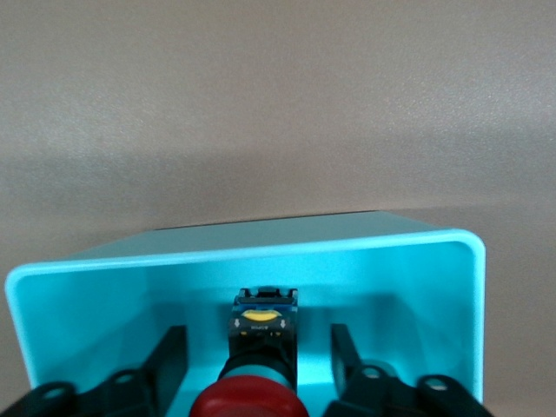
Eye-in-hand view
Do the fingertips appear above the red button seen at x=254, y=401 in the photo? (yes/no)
Yes

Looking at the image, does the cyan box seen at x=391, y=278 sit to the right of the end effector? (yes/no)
Yes

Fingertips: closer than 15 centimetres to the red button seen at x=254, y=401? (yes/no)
Yes

